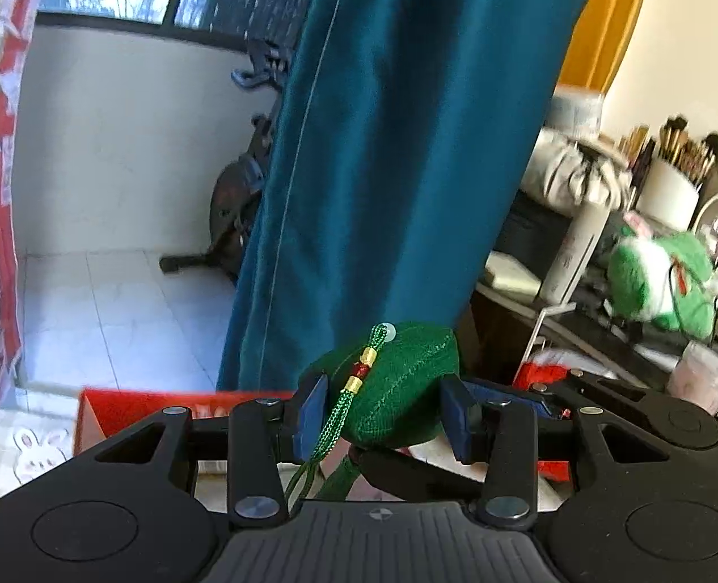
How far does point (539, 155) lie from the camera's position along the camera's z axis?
1.855 ft

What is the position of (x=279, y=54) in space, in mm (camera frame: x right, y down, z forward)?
(-337, -971, 1531)

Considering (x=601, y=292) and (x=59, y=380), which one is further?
(x=59, y=380)

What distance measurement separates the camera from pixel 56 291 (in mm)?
1401

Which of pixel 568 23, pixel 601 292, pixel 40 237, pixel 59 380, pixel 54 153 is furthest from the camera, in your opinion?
pixel 40 237

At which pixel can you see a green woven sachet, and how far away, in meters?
(407, 387), 0.145 meters

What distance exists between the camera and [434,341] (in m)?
0.161

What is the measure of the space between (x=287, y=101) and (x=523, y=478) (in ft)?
1.209

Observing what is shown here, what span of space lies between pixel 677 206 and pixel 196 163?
1840 mm

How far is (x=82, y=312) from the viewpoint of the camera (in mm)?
1353

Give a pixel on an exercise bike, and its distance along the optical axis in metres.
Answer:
(237, 205), 1.621 metres

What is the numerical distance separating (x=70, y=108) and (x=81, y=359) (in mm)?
1030

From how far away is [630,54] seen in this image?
70.9 centimetres

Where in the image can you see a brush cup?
[668,194]

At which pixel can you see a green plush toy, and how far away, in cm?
(662,284), 47.3 cm

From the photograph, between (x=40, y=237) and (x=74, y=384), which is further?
(x=40, y=237)

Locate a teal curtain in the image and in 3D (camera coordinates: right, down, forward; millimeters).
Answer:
(389, 126), at (29, -162, 395)

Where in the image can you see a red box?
[134, 409]

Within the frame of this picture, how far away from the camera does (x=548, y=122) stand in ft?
2.085

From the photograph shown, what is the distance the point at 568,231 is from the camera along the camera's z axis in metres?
0.518

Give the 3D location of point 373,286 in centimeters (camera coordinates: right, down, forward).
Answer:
(1.6, -0.6, 48.2)

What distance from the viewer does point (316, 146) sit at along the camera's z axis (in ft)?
1.292

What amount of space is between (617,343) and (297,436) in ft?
1.736
